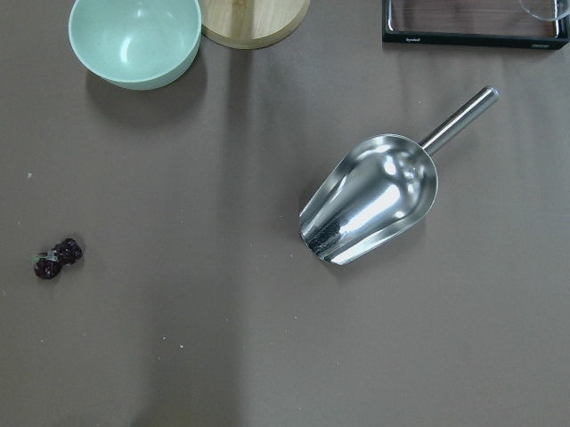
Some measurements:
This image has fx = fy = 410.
Operator: Does the surface at <202, 170> lie beyond 75 centimetres of the camera? Answer yes or no.
Robot: No
Operator: distance from camera to the pale green bowl at <134, 36>, in cm? Just the number.
Robot: 46.6
Operator: Between the surface at <341, 41> and the surface at <468, 387>, which is further from where the shot was taken?
Robot: surface at <341, 41>
Operator: Determine the distance from the pale green bowl at <134, 36> to the metal scoop at <374, 200>. (Unit: cm) Just the number.
Robot: 32.4
Operator: What depth does the camera see the metal scoop at <374, 200> at, in cm? Just the number.
Robot: 41.9
Operator: Guess how far the surface at <253, 50> is from the lens. (Unit: cm) Just the number.
Robot: 47.5
